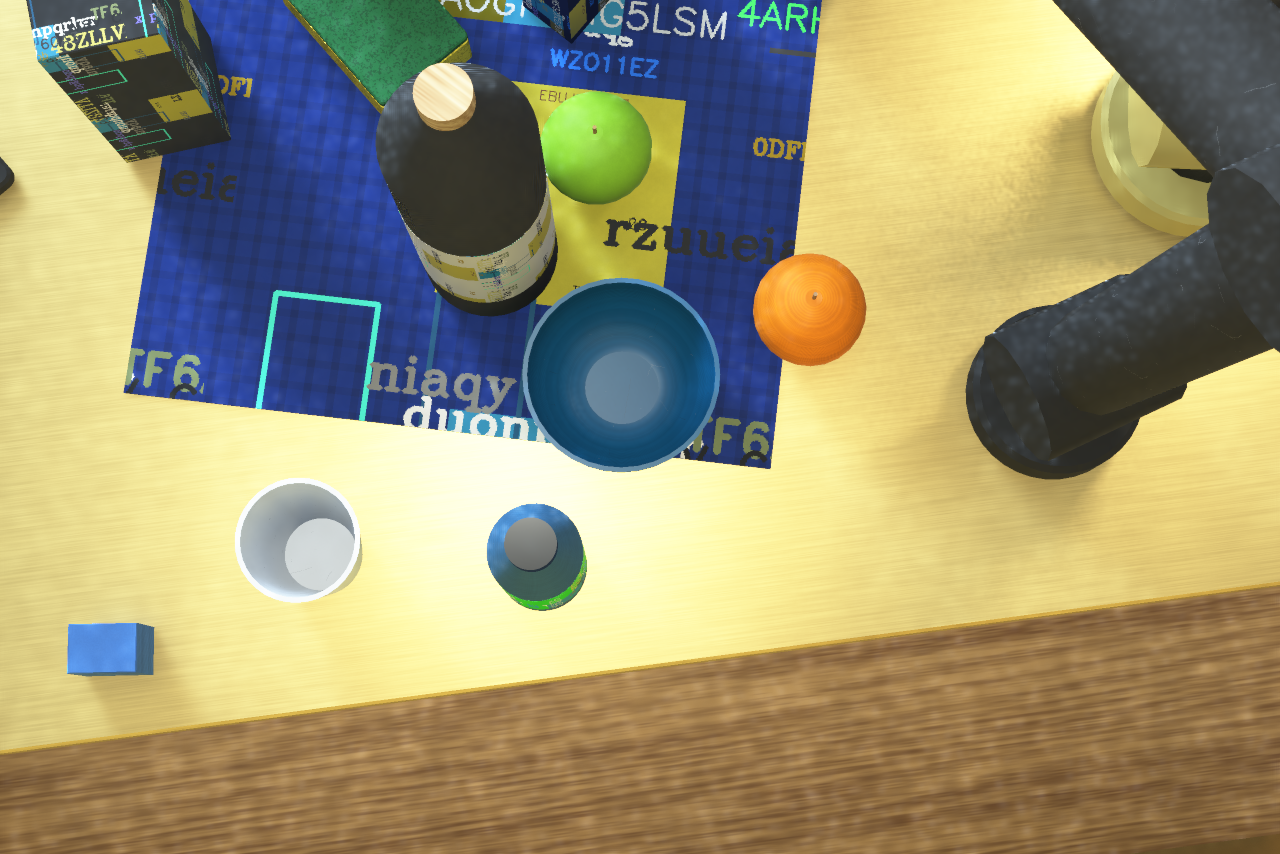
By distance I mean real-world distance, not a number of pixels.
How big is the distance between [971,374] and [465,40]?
39.0 cm

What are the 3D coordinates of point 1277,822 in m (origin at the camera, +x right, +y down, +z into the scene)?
(0.618, 0.384, 1.886)

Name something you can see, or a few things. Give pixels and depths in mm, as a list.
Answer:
- bottle (537, 556): 1100 mm
- block (110, 649): 1186 mm

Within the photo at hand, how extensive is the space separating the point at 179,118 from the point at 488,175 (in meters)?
0.303

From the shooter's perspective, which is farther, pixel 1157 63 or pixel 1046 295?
pixel 1046 295

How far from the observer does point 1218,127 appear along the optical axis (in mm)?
761

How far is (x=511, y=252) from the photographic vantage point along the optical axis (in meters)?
1.126

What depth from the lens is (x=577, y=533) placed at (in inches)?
44.98

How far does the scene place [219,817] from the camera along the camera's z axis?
1887mm

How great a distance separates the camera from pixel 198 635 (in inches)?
48.46

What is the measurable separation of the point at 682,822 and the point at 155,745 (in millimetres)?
519

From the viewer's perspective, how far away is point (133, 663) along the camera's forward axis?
1185 mm

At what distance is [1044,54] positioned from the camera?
1.294m

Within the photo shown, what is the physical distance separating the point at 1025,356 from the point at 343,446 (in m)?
0.436

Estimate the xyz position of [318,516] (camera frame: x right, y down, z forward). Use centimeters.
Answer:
(-20.4, 5.7, 123.4)

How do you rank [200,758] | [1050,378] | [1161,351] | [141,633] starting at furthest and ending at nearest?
[200,758], [141,633], [1050,378], [1161,351]

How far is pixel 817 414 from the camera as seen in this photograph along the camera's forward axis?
4.114ft

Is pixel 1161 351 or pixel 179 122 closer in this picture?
pixel 1161 351
